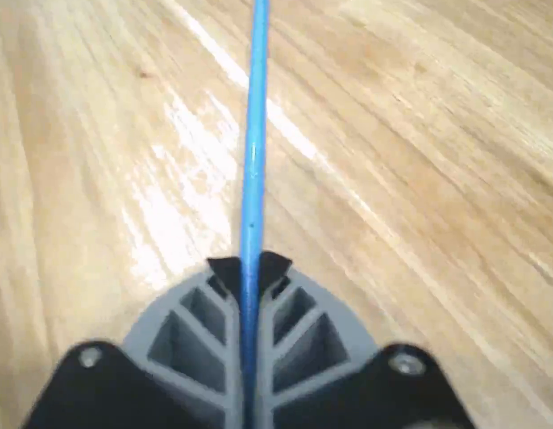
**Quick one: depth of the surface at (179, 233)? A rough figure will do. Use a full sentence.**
Relative to the camera, the surface at (179, 233) sits at a depth of 0.13 metres.

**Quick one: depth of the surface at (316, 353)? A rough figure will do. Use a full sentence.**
Relative to the camera, the surface at (316, 353) sits at a depth of 0.10 metres.

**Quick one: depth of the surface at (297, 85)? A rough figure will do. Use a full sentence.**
Relative to the camera, the surface at (297, 85) sits at a depth of 0.17 metres.

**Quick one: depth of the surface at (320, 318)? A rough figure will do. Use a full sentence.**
Relative to the camera, the surface at (320, 318) sits at a depth of 0.10 metres.

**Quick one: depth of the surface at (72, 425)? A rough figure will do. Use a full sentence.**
Relative to the camera, the surface at (72, 425) sits at a depth of 0.07 metres.

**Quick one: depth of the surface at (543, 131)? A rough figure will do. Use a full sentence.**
Relative to the camera, the surface at (543, 131) sits at a depth of 0.15 metres.

